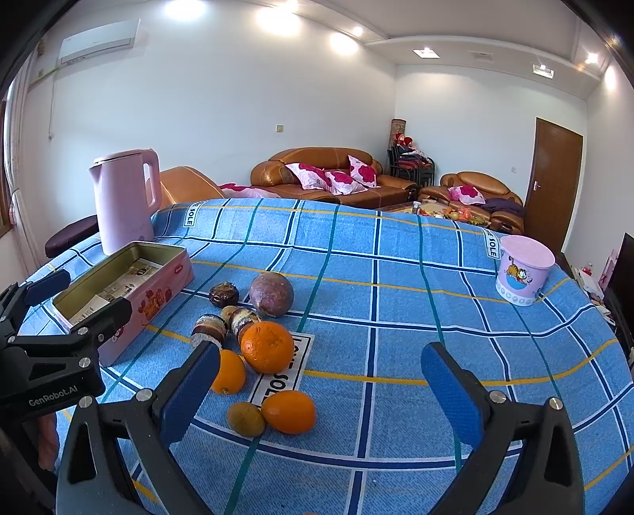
Prompt: Which of the brownish kiwi-like fruit at x=245, y=418 or the pink lidded tub is the shorter distance from the camera?
Response: the brownish kiwi-like fruit

Prompt: Do you know how wide the purple round fruit at x=271, y=294 is?
Response: 49 millimetres

Prompt: In the actual world, the brownish kiwi-like fruit at x=245, y=418 is how far from the purple round fruit at x=271, y=294?
Response: 131 millimetres

Prompt: What's the depth to the purple round fruit at x=271, y=294?
Response: 247 millimetres

